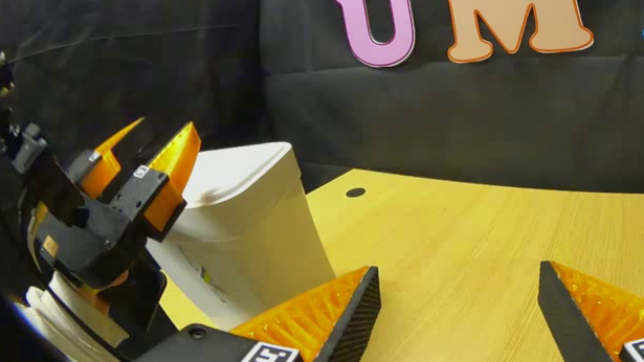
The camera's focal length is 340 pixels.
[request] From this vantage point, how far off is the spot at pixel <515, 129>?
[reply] 71.2 cm
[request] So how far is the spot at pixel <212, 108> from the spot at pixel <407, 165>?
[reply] 83.4 cm
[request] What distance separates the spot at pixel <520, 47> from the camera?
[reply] 61.5 cm
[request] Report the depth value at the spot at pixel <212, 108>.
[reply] 133.2 cm
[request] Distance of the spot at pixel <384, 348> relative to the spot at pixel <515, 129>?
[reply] 63.3 cm
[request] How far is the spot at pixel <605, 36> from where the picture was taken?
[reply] 45.7 cm
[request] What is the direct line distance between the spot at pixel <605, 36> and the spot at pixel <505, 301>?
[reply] 62.6 cm
